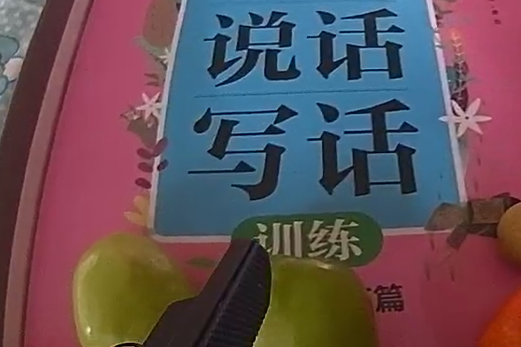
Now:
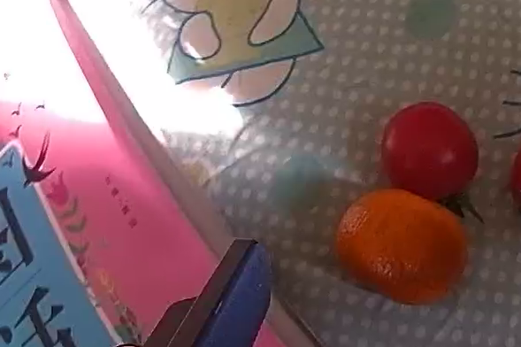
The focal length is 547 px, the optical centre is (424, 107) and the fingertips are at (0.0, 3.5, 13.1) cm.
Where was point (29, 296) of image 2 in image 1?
[372, 9]
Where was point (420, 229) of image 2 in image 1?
out of view
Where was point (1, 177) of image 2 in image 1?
out of view
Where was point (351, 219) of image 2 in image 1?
out of view
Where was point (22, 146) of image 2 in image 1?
out of view
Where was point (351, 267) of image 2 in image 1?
out of view
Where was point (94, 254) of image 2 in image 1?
[453, 19]
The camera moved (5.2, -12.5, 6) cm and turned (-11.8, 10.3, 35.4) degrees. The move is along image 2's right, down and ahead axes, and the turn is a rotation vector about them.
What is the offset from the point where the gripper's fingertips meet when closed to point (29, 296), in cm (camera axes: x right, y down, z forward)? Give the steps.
Match in image 1: (372, 9)
Lens distortion: too large to triangulate
Depth ≈ 15.7 cm
Right of the camera ≈ -14.8 cm
Down from the camera ≈ 7.1 cm
From the fingertips = (right, down, depth) − fingertips = (-14.8, 7.1, 15.7) − (0.0, 3.5, 13.1) = (-14.8, 3.6, 2.6) cm
Between the fingers? no
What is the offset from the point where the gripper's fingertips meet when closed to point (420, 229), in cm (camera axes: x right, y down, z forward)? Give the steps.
Match in image 1: out of view, so can't triangulate
Depth ≈ 15.1 cm
Right of the camera = (x − centre x) × depth / focal length = (420 − 424) × 15.1 / 547 = -0.1 cm
Down from the camera = (y − centre y) × depth / focal length = (229 − 107) × 15.1 / 547 = 3.4 cm
From the fingertips = (right, down, depth) − fingertips = (-0.1, 3.4, 15.1) − (0.0, 3.5, 13.1) = (-0.1, -0.1, 2.0) cm
Between the fingers? no
